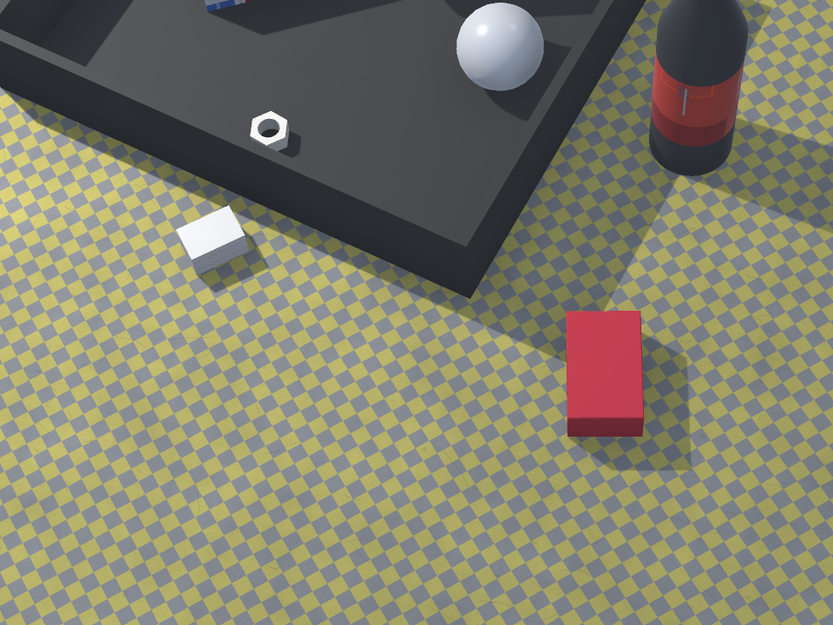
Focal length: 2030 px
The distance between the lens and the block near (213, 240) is 1.4 meters.
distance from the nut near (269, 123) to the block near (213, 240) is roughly 0.1 meters
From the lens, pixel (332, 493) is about 1.4 meters away.
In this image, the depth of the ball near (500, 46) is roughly 1.4 meters.
